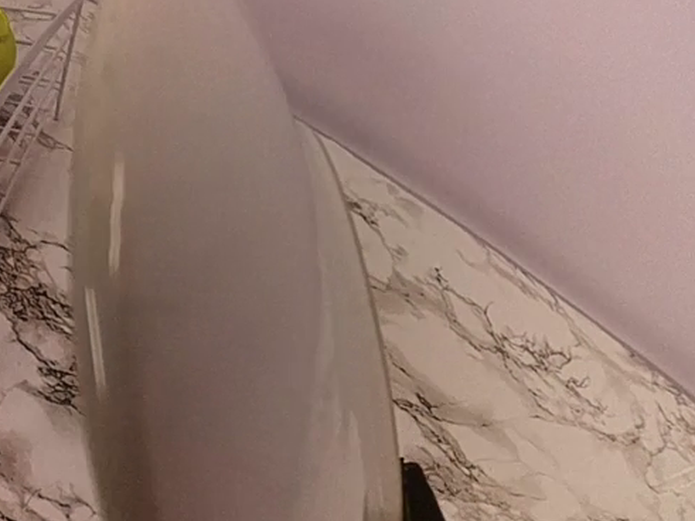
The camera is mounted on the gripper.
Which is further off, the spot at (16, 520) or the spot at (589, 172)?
The spot at (589, 172)
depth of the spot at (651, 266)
411 mm
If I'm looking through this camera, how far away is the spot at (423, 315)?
359 mm
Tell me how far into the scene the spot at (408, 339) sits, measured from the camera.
339 mm
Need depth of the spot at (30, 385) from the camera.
214 mm
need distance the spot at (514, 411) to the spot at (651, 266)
215 mm
